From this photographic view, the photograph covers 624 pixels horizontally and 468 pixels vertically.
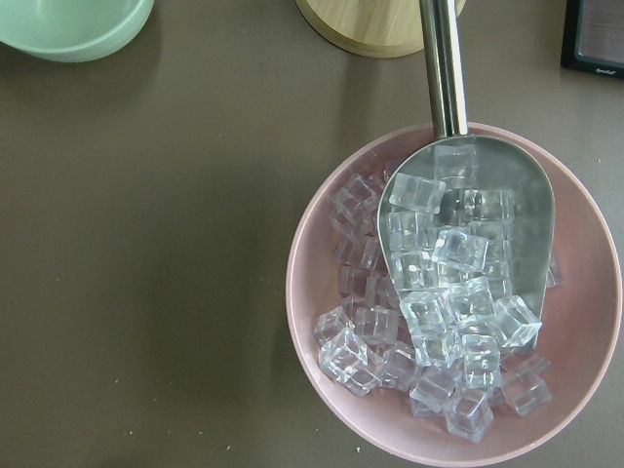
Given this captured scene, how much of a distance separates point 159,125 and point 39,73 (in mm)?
102

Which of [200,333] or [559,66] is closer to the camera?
[200,333]

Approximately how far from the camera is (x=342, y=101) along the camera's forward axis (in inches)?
14.44

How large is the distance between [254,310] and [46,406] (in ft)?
0.555

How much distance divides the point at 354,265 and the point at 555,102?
0.223 metres

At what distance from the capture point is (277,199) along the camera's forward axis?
14.07 inches

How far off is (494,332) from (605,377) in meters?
0.171

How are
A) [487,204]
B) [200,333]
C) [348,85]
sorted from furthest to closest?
[348,85] > [200,333] > [487,204]

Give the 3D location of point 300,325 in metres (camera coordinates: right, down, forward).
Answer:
(-0.007, 0.055, 0.267)

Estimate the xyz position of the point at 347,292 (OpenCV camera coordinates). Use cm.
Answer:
(2.5, 4.5, 33.3)

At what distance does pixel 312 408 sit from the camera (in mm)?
347

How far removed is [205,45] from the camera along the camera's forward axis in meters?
0.363

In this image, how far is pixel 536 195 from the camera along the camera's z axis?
0.258 metres

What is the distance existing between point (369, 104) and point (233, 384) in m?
0.246

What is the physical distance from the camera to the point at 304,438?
1.130 feet

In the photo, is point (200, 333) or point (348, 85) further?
point (348, 85)

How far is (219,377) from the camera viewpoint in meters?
0.344

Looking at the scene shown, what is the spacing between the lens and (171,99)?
14.10 inches

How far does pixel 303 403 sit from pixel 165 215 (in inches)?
7.09

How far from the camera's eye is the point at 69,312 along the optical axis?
341mm

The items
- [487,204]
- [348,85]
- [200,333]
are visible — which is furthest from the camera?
[348,85]

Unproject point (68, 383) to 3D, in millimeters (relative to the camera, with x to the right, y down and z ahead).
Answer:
(-183, 113, 337)

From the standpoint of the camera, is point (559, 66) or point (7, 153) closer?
point (7, 153)
